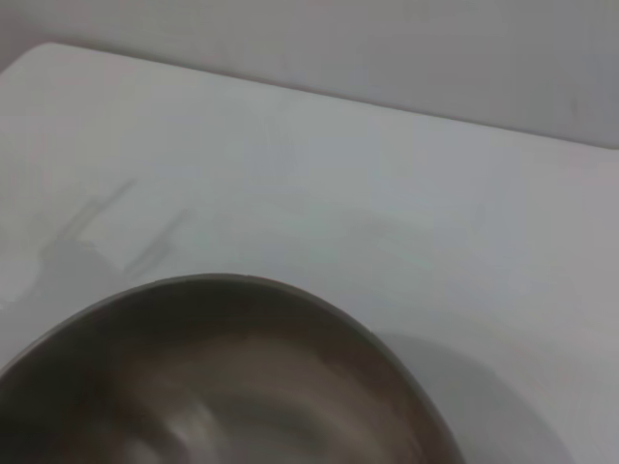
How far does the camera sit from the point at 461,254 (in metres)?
0.325

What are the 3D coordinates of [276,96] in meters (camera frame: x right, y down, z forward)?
(-0.030, -0.104, 0.445)

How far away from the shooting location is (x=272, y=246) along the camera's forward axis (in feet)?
1.155

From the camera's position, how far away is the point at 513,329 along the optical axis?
11.54 inches

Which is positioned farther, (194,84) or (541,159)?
(194,84)

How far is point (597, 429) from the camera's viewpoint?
0.256m

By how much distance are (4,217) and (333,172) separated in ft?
0.758

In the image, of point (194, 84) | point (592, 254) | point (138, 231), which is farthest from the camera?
point (194, 84)

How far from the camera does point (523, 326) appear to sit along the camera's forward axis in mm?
293

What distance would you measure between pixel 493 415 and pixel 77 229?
0.920 feet

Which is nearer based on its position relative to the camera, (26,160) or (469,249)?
(469,249)

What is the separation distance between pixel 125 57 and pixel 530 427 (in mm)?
435

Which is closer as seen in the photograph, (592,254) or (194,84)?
(592,254)

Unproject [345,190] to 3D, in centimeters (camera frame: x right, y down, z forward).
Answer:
(1.9, -2.7, 37.2)

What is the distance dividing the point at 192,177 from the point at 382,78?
146 millimetres

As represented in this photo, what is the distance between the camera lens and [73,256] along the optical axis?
37.5 centimetres

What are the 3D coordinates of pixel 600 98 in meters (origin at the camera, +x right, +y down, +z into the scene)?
(0.160, -0.077, 0.334)

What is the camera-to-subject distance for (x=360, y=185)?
1.223ft

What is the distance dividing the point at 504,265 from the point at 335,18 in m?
0.190

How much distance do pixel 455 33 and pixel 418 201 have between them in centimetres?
10.0

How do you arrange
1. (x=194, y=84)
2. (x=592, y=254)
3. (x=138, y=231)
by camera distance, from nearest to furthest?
(x=592, y=254), (x=138, y=231), (x=194, y=84)

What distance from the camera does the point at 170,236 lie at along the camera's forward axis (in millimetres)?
372

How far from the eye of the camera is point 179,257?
0.359 metres
